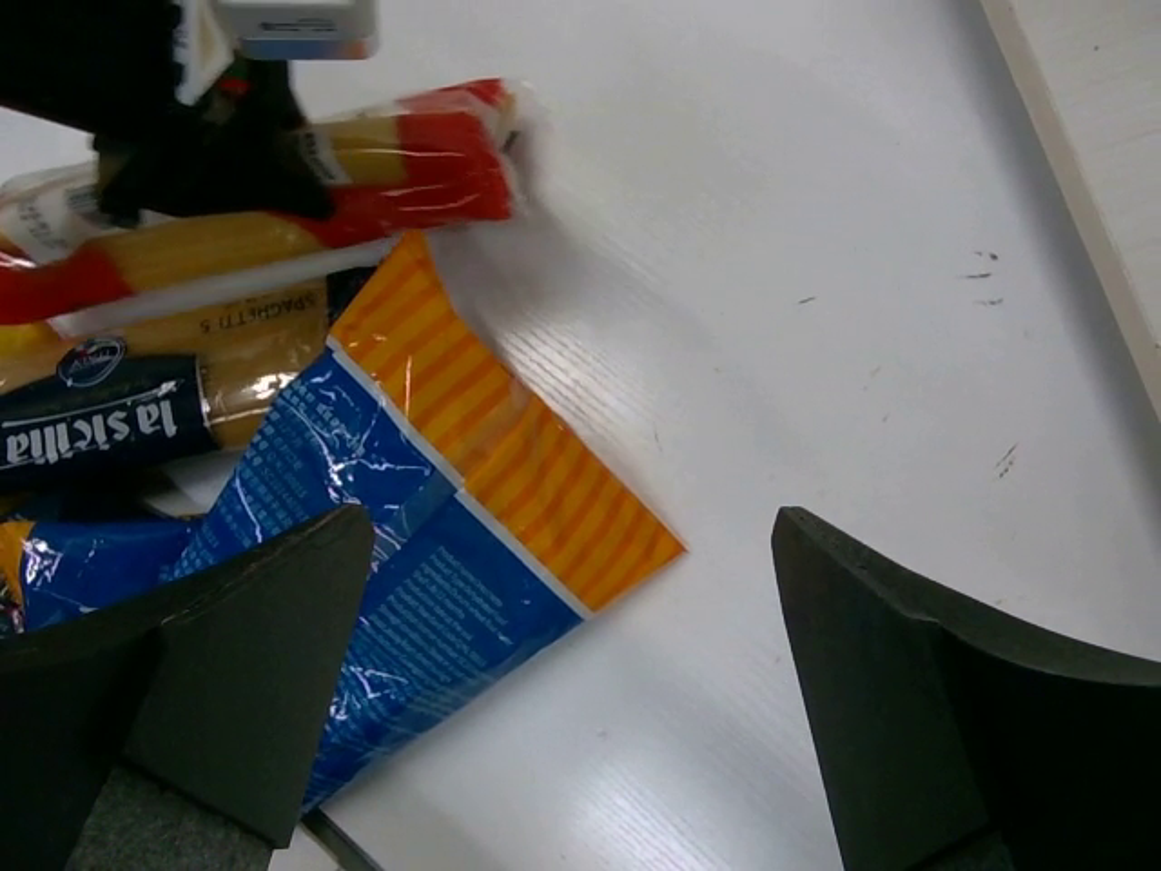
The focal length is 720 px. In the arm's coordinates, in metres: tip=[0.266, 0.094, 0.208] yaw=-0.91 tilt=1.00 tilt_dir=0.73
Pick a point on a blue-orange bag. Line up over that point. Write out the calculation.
Blue-orange bag: at (416, 545)
Spot straight below the gripper: (627, 522)
Gap right in the image ≈ -0.080 m
Gap up in the image ≈ -0.009 m
Image right, in the arm's axes = (cos(yaw), sin(yaw)) = (cos(-0.91), sin(-0.91)) = (0.614, -0.790)
Image up, in the arm's axes = (-sin(yaw), cos(yaw)) = (0.790, 0.614)
Move = gap right * image right + gap up * image up = -0.080 * (0.614, -0.790) + (-0.009) * (0.790, 0.614) = (-0.056, 0.058) m
Goal = tip + move = (0.266, 0.094) + (-0.056, 0.058) = (0.210, 0.152) m
Distance to move = sqrt((-0.056)^2 + 0.058^2) = 0.081 m
Lined up before moving (within 0.02 m)? 0.081 >= 0.02, so no
